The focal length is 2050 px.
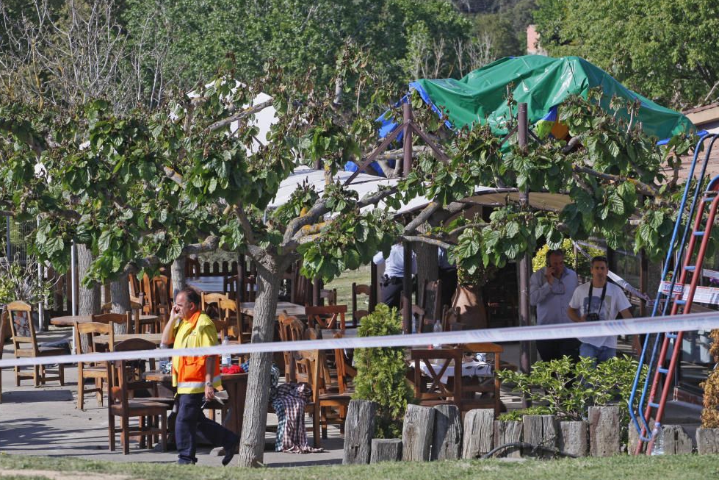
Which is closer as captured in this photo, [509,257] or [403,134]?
[509,257]

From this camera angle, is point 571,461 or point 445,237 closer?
point 571,461

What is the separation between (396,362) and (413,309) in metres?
7.98

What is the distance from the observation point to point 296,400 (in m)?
17.3

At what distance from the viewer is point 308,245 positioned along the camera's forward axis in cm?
1388

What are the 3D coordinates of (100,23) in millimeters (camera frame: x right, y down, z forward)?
(-6551, -5475, 51811)

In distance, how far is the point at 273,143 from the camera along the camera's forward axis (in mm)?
14359

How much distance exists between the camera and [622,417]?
15259 millimetres

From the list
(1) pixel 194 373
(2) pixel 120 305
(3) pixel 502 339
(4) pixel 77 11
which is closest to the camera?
(3) pixel 502 339

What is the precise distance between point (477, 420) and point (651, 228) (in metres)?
1.82

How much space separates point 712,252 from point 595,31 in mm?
53073

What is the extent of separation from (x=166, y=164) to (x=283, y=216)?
3.56ft

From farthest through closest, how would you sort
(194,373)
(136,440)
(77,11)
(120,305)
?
(77,11), (120,305), (136,440), (194,373)

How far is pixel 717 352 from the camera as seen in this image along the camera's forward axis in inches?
668

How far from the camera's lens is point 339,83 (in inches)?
703

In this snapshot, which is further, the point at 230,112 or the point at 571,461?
the point at 230,112

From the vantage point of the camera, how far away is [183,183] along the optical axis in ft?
48.4

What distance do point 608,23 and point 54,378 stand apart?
4250 centimetres

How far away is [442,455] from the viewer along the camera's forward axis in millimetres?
14093

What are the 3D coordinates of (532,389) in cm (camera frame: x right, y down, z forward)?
(182, 157, 2153)

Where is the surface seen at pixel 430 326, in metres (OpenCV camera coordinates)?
(0.82, 1.01, 23.84)

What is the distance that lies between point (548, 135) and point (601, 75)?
38.6 feet

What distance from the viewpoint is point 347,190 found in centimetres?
1494
